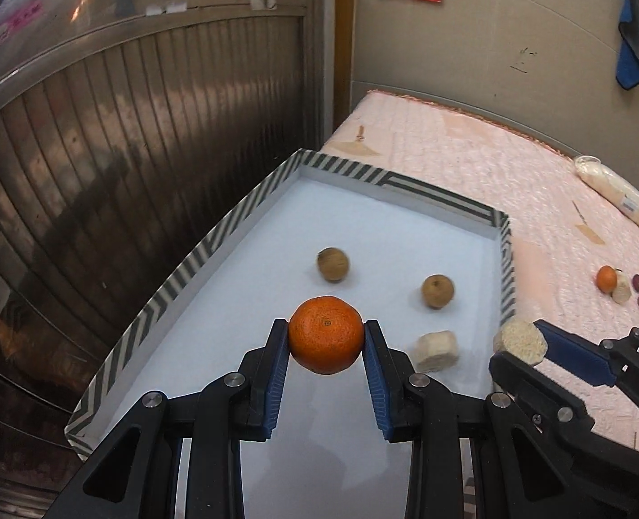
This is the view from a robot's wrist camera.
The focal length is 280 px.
sensor-to-pink bed at column 485, row 159 distance: 36.7 centimeters
the orange mandarin at column 326, row 335 depth value: 10.6 centimeters
camera depth of the striped tray at column 220, row 235: 20.7 centimeters
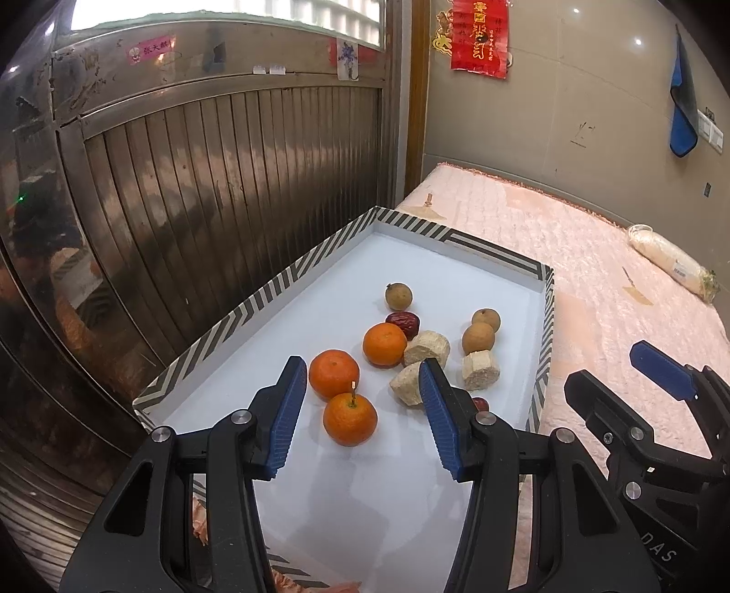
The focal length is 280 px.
sensor-to-metal door at column 205, row 191 distance: 25.6 centimeters
the short stem at column 353, row 401 depth value: 15.4 centimeters
camera depth of the surface at column 556, row 349: 21.7 centimeters
